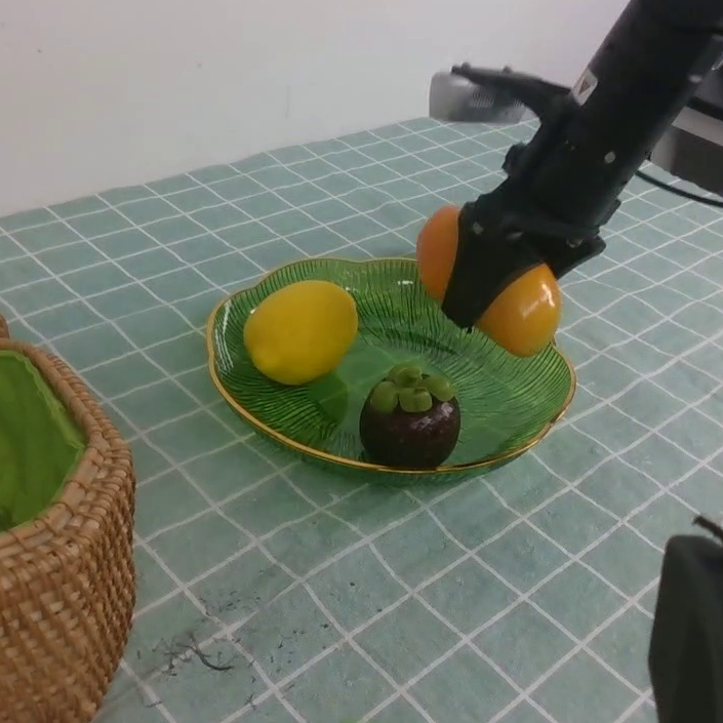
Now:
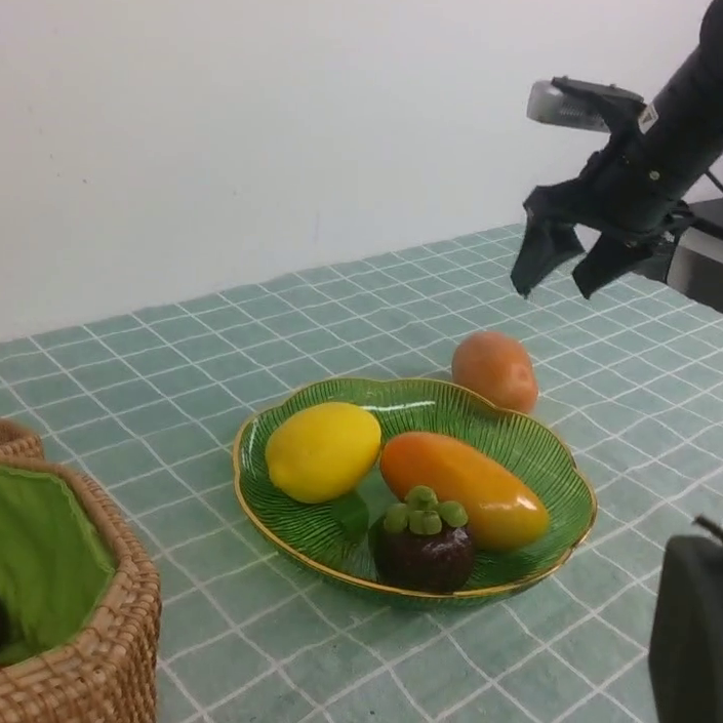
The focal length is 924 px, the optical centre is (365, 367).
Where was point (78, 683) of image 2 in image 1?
[50, 557]
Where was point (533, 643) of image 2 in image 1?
[511, 516]
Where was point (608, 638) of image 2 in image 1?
[585, 510]
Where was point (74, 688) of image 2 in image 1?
[46, 562]
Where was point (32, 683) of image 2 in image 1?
[2, 558]
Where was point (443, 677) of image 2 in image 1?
[422, 549]
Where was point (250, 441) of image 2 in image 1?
[224, 323]
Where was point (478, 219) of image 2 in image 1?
hidden
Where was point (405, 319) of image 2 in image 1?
[381, 199]
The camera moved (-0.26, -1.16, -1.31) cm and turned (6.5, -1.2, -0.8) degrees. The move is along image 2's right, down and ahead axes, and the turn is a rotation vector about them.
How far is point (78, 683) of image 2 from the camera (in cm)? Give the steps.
Match in image 1: (50, 557)
Lens distortion: small
Without the rotation = (50, 557) rotated by (-6.5, 1.2, 0.8) degrees = (59, 663)
Shift in y = 663 - 683 = -20 px
Pixels from centre = 663 - 367 = 296 px
Depth = (focal length × move down - pixels from centre × move ahead) / shift = (924 × (-1.16) - 296 × (-1.31)) / (-20) = (-1071.84 - (-387.76)) / (-20) = -684.08 / (-20) = 34.2 cm
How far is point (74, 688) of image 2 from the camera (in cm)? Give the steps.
Match in image 1: (46, 562)
Lens distortion: small
Without the rotation = (46, 562) rotated by (-6.5, 1.2, 0.8) degrees = (55, 668)
Shift in y = 668 - 688 = -20 px
Pixels from centre = 668 - 367 = 301 px
Depth = (focal length × move down - pixels from centre × move ahead) / shift = (924 × (-1.16) - 301 × (-1.31)) / (-20) = (-1071.84 - (-394.31)) / (-20) = -677.53 / (-20) = 33.9 cm
